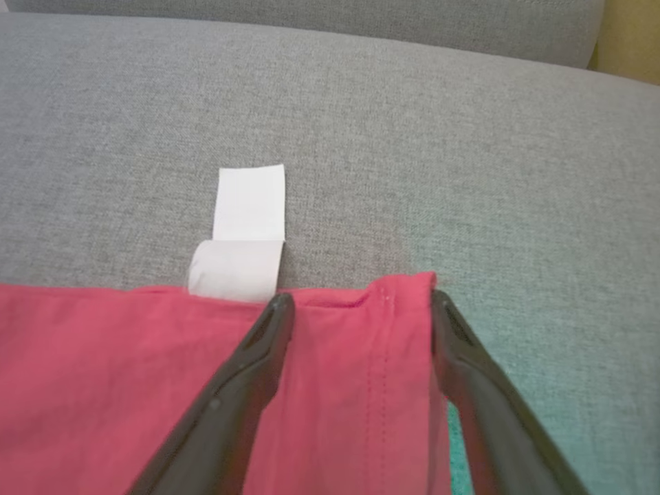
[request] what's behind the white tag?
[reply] a grey fabric surface
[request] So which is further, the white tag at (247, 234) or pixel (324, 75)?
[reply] Pixel (324, 75)
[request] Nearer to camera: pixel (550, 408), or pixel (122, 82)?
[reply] Pixel (550, 408)
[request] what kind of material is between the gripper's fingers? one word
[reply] fabric
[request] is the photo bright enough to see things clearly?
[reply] yes, it's well lit
